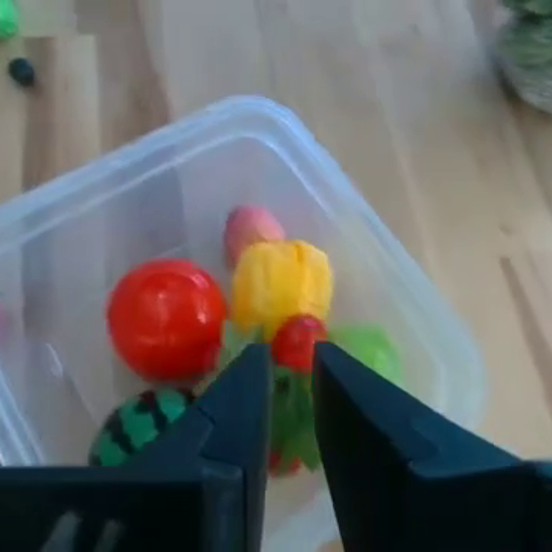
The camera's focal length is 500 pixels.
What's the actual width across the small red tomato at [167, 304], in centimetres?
5.1
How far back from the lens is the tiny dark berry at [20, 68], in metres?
0.294
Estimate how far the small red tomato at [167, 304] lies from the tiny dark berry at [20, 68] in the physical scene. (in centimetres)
18.8
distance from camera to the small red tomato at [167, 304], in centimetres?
21.4
